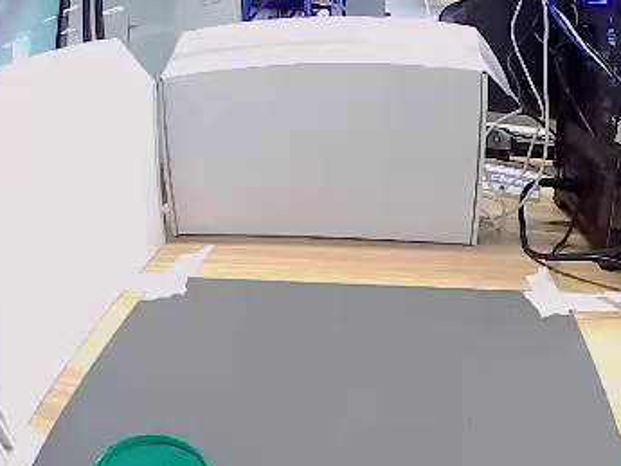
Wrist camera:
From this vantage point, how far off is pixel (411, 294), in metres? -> Depth: 0.434 metres.
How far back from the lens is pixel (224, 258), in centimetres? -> It's about 51.6 centimetres away.
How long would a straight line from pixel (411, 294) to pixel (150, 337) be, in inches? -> My estimate is 8.9 inches.
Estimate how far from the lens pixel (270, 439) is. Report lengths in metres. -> Roughly 0.286 metres from the viewpoint.
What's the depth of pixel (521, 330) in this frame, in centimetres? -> Around 37.2 centimetres.
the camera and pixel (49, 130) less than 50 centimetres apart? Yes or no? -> Yes
